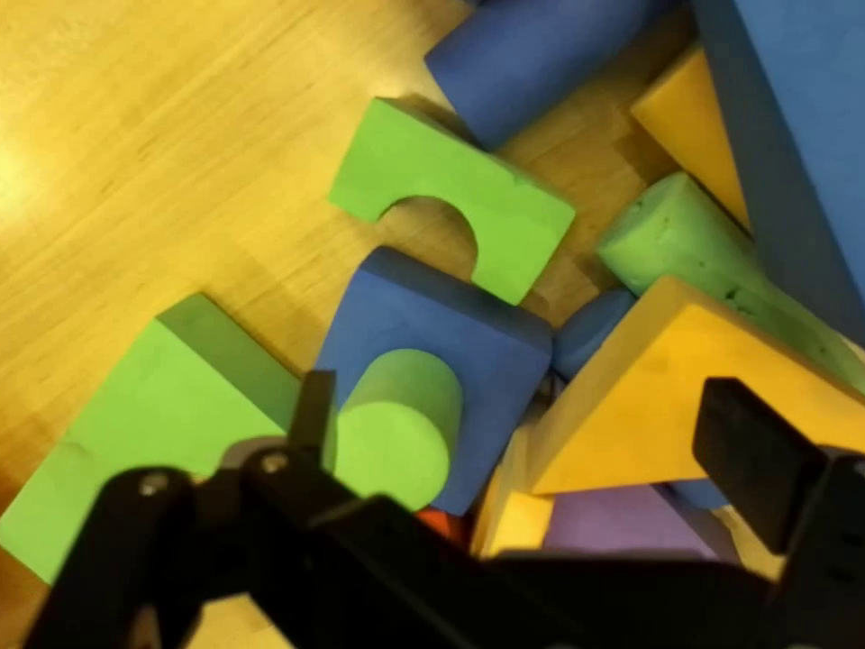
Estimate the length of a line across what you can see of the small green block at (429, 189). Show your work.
Real span: about 7.4 cm
Edge pixels: (350, 145), (550, 257)
Span in the image = sqrt((550 - 350)^2 + (257 - 145)^2) = 229 px
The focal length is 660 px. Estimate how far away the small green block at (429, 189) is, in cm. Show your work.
Distance from the camera = focal length * real span / span in the image = 660 * 7.4 / 229 = 21.3 cm
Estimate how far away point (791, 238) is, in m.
0.164
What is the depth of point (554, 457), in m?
0.190
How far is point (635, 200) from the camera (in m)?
0.238
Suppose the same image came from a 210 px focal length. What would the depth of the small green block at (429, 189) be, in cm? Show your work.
Distance from the camera = focal length * real span / span in the image = 210 * 7.4 / 229 = 6.8 cm
